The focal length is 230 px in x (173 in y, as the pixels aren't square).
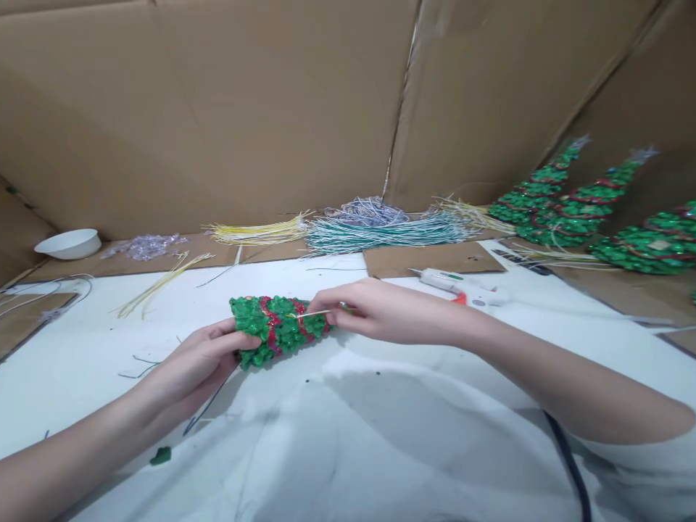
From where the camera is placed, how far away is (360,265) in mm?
437

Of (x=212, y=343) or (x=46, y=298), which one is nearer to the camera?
(x=212, y=343)

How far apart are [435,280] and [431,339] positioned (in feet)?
0.727

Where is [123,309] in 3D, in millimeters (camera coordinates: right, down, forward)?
(-365, 106, 304)

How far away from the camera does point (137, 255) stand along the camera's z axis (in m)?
0.411

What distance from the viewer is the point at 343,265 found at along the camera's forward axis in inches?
17.05

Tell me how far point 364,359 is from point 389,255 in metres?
0.236

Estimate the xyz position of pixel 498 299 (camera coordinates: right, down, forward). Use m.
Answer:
(0.194, 0.069, 0.351)

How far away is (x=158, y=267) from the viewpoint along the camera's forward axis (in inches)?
15.28

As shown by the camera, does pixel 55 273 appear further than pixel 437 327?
Yes

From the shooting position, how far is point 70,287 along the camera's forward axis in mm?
329

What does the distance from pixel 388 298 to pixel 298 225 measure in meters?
0.407

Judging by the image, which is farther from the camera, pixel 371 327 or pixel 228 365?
pixel 228 365

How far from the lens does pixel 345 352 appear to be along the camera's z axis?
0.928ft

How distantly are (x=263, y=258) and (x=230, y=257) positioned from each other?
71 mm

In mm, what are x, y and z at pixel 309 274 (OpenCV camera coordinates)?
(-72, 33, 406)

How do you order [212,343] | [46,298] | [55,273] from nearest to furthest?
[212,343], [46,298], [55,273]

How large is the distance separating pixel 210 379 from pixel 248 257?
0.309 m

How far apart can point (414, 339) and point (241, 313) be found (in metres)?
0.157

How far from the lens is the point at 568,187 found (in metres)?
0.523

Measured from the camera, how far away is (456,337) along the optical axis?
16.8cm

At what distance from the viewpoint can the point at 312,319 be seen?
0.834ft

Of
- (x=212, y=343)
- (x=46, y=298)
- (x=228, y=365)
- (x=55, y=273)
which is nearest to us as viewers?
(x=212, y=343)
